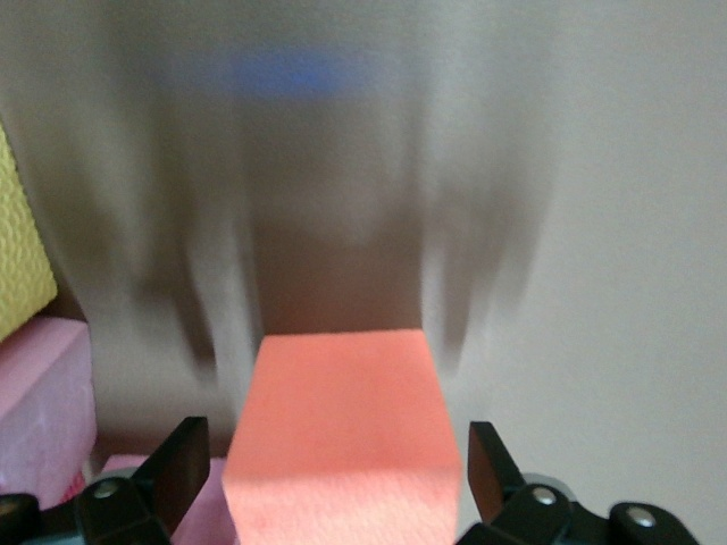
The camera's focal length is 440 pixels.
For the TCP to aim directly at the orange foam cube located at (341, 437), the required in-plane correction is 0 inches to the right and 1 inch up.
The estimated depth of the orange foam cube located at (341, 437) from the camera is 5 inches.
